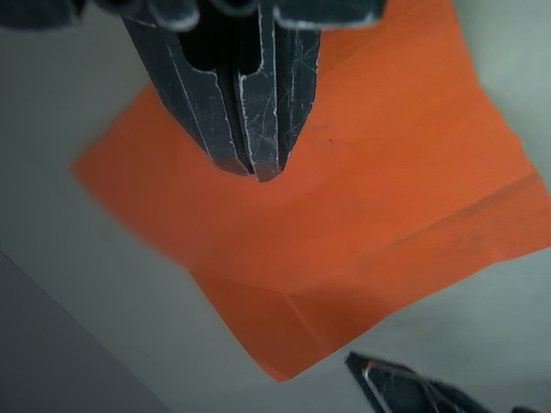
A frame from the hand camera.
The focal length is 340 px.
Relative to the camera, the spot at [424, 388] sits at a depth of 13.6 centimetres.
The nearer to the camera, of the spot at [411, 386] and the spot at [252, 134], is the spot at [252, 134].
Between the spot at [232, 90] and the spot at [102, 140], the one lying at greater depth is the spot at [102, 140].
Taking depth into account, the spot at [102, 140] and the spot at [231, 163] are 8.9 centimetres apart.
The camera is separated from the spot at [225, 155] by 7.6 centimetres.
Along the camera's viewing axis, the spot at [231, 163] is 7.9 centimetres out.
